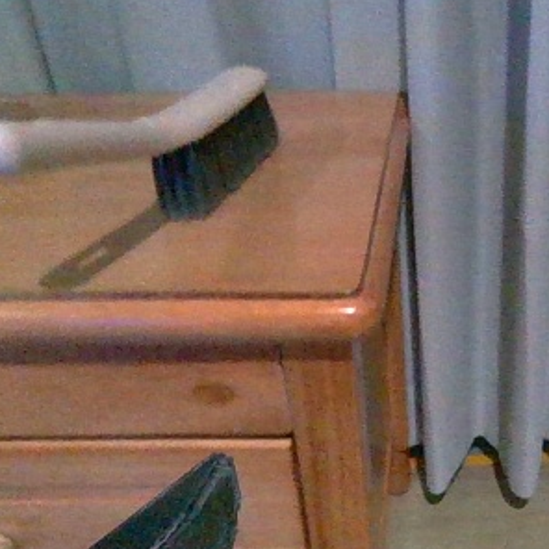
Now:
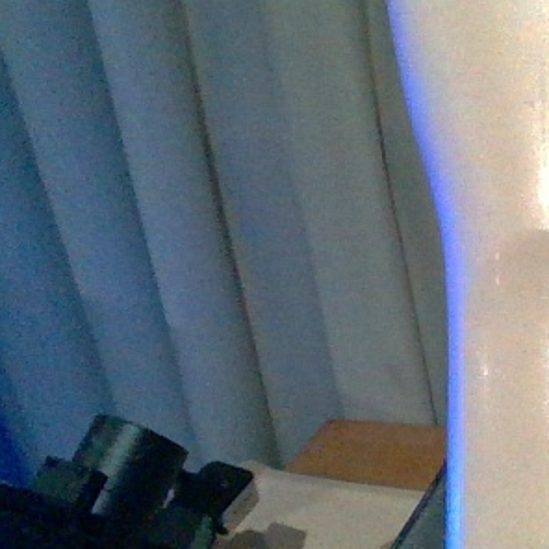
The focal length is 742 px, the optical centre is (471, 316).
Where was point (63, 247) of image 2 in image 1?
out of view
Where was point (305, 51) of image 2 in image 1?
out of view
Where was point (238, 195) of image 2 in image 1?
out of view
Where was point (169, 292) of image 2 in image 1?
out of view
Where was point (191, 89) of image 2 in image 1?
out of view
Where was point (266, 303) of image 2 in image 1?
out of view
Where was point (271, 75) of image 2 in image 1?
out of view
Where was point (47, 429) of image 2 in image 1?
out of view
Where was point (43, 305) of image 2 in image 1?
out of view
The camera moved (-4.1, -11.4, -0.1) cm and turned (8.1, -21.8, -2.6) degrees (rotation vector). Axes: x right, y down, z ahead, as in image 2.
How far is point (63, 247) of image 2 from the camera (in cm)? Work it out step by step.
In image 1: out of view, so can't triangulate
Depth by eye ≈ 87.5 cm
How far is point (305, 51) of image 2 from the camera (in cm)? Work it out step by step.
In image 1: out of view, so can't triangulate
Depth by eye ≈ 70.9 cm
